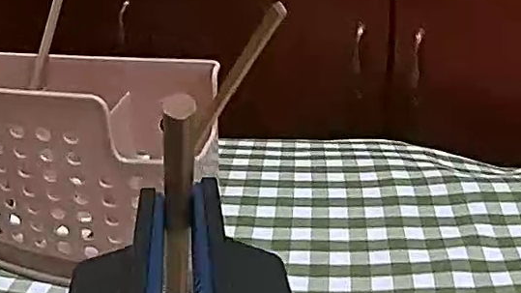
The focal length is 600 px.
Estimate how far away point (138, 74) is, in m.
0.386
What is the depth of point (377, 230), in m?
0.420
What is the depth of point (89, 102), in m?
0.330
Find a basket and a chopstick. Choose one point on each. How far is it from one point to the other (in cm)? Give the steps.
Basket: at (55, 166), depth ≈ 35.4 cm
Chopstick: at (39, 66), depth ≈ 40.1 cm
Difference across the image ≈ 6.4 cm
Depth difference = 40.1 − 35.4 = 4.7 cm
Distance = √(difference across the image² + depth difference²) = √(6.4² + 4.7²) = 7.9 cm
